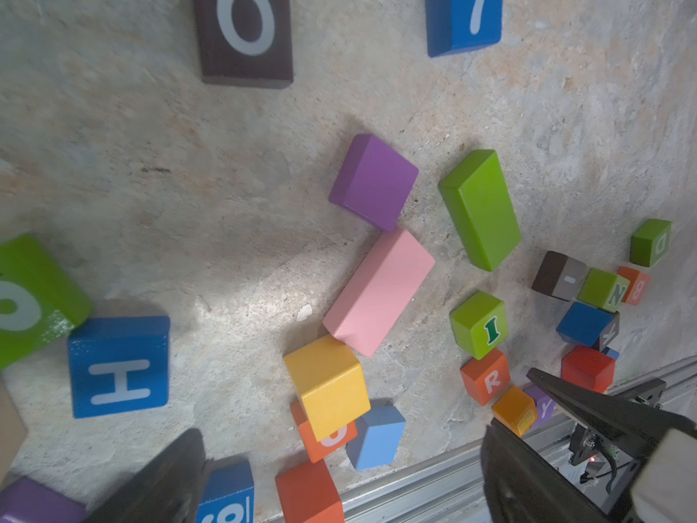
To keep the yellow cube at (326,370) from colliding with the green block at (473,189), which sideways direction in the image should it not be moved, right or left? Answer in JSON.
Answer: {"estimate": "right"}
Listing the yellow cube at (326,370) and the green block at (473,189) by position from left to right, someone accidentally reversed the order. Which ended up last, the yellow cube at (326,370) or the green block at (473,189)? Answer in JSON.
Answer: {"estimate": "the yellow cube"}
